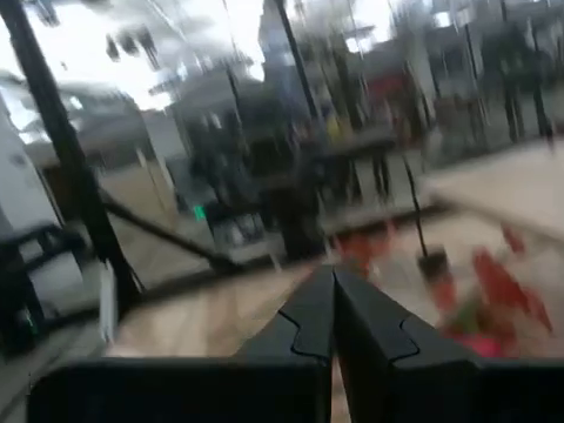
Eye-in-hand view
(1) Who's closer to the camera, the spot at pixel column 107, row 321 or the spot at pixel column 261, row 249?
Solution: the spot at pixel column 107, row 321
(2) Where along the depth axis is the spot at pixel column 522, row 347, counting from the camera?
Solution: roughly 36.5 centimetres
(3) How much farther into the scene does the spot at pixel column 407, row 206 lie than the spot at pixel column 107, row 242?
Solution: roughly 11.4 centimetres
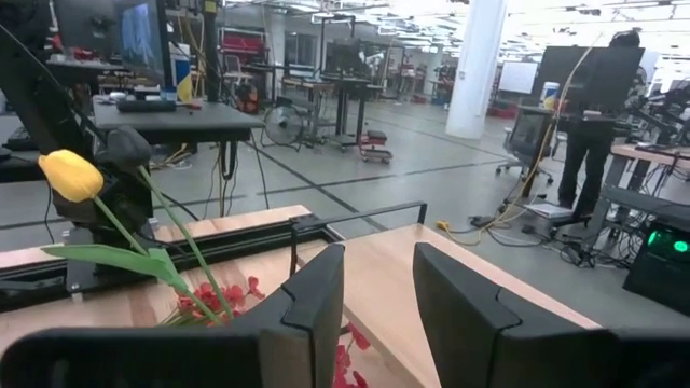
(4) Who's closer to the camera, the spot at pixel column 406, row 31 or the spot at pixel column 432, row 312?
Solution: the spot at pixel column 432, row 312
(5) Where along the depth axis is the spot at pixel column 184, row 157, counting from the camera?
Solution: roughly 370.9 centimetres
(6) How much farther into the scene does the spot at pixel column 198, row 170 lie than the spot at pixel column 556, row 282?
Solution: roughly 116.1 centimetres
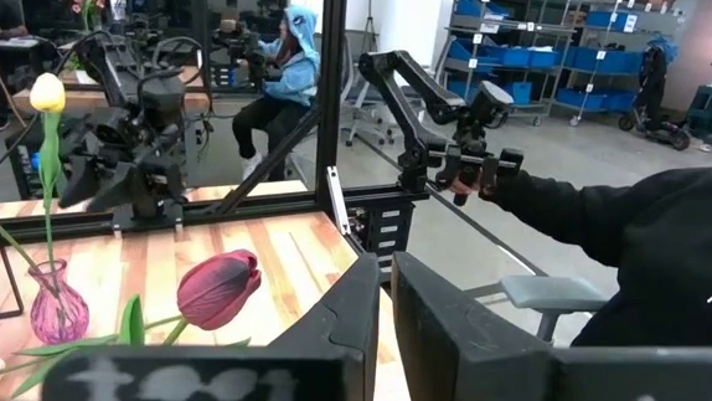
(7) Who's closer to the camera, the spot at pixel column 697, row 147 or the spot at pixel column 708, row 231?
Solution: the spot at pixel column 708, row 231
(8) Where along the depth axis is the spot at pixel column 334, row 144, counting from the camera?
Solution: roughly 85.9 centimetres
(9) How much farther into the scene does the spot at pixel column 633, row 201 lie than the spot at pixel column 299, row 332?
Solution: roughly 58.2 centimetres
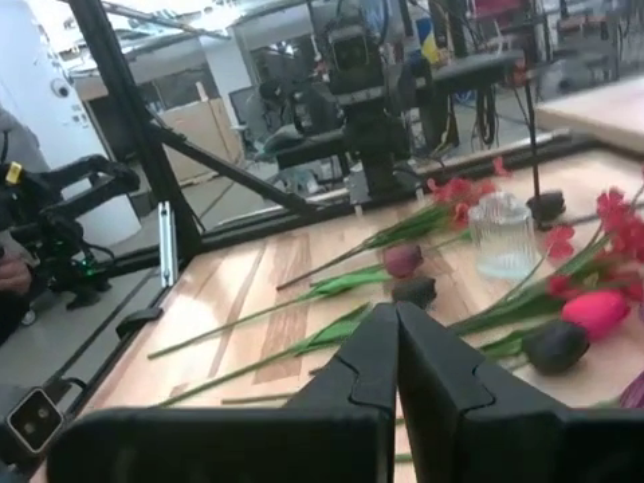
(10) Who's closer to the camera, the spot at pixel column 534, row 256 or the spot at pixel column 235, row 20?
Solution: the spot at pixel column 534, row 256
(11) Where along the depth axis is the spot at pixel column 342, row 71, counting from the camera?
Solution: roughly 56.3 centimetres
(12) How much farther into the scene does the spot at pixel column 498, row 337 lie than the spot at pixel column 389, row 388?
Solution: roughly 29.3 centimetres
